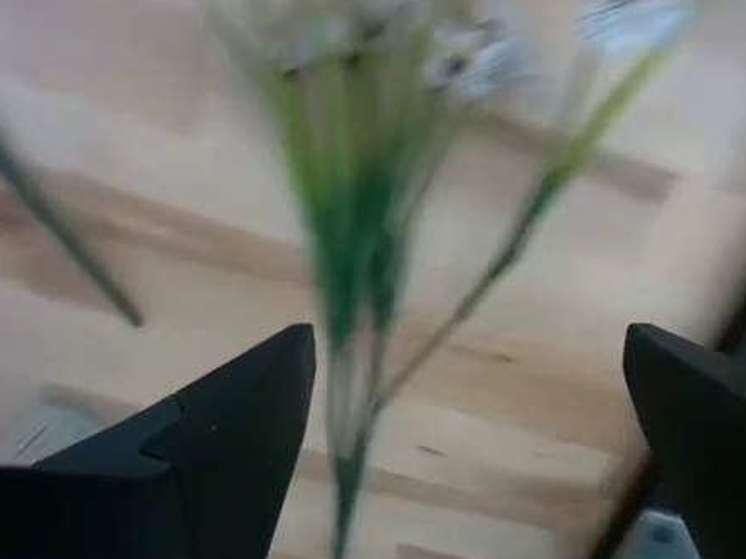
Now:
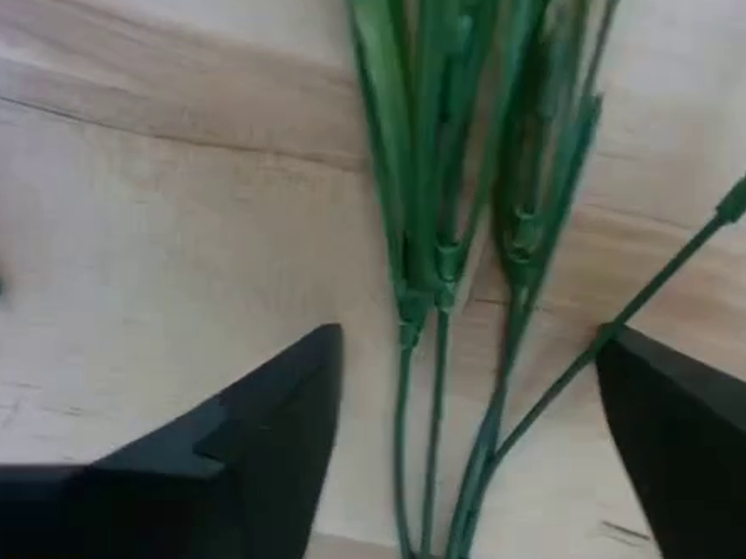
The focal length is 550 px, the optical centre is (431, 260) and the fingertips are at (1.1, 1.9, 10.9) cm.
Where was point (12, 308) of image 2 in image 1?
[148, 331]
